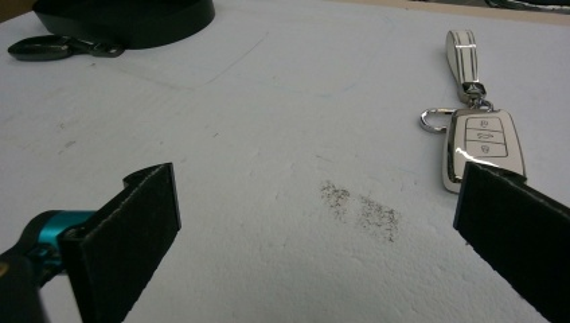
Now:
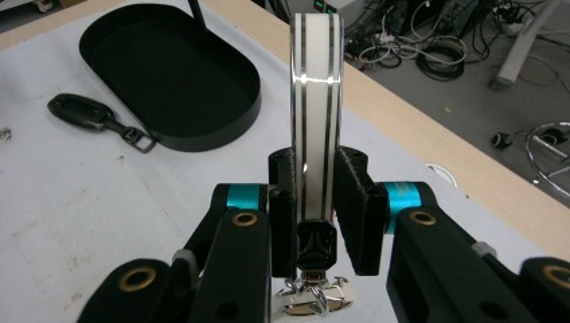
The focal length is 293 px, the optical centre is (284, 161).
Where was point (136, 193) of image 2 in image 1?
[114, 77]
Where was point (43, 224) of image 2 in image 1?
[21, 115]
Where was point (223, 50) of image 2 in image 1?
out of view
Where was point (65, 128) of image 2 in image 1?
[29, 64]
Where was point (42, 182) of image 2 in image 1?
[13, 95]
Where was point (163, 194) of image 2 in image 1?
[141, 71]
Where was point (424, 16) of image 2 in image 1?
hidden
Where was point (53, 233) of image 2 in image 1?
[33, 118]
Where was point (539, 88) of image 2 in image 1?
hidden
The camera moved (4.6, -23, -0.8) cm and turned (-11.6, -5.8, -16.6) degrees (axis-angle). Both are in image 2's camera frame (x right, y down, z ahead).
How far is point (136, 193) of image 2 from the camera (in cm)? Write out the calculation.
Same point in image 1: (114, 77)
Lens distortion: small
With the camera's turn undone = (114, 77) rotated by (11.6, 5.8, 16.6) degrees = (177, -30)
Parallax in y = -30 - 193 = -223 px
Pixels from centre = -30 - 161 = -191 px
Depth = (focal length * move down - pixels from centre * move ahead) / parallax = (293 * (-23) - (-191) * (-0.8)) / (-223) = (-6739 - 152.8) / (-223) = -6891.8 / (-223) = 30.9 cm
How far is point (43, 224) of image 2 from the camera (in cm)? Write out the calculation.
Same point in image 1: (21, 115)
Lens distortion: small
With the camera's turn undone = (21, 115) rotated by (11.6, 5.8, 16.6) degrees = (84, -12)
Parallax in y = -12 - 224 = -236 px
Pixels from centre = -12 - 161 = -173 px
Depth = (focal length * move down - pixels from centre * move ahead) / parallax = (293 * (-23) - (-173) * (-0.8)) / (-236) = (-6739 - 138.4) / (-236) = -6877.4 / (-236) = 29.1 cm
